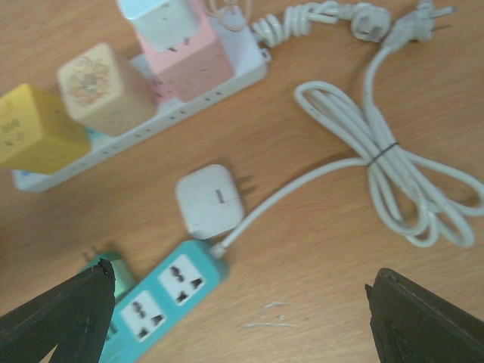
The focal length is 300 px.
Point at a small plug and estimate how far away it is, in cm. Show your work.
Position in the image: (209, 200)
Edges: (196, 171), (221, 234)
Span in the image = √((221 − 196)² + (234 − 171)²) = 68 px
Real span ≈ 6.7 cm
Distance from the camera = focal length × real span / span in the image = 300 × 6.7 / 68 = 29.6 cm
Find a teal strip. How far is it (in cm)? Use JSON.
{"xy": [162, 295], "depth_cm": 26.6}
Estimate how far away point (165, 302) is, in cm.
26.5
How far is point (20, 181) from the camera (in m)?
0.328
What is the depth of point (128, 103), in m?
0.266
